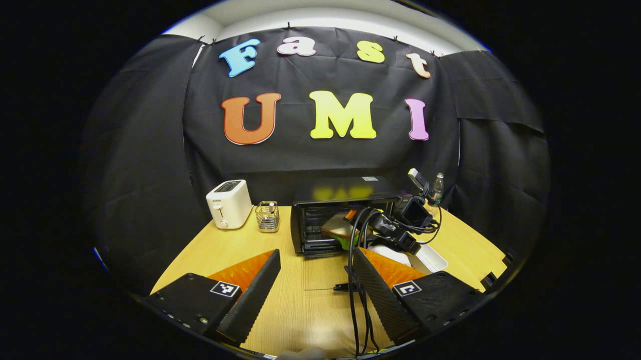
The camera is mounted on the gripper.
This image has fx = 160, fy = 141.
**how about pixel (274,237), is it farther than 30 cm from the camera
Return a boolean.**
True

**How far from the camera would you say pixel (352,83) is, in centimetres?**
Approximately 63.7 cm.

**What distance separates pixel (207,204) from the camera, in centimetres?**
72.6 cm or so.

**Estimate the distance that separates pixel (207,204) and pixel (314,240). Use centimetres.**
approx 68.5 cm

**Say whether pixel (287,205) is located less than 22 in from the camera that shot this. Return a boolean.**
False

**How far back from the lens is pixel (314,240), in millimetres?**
It's about 411 mm away.

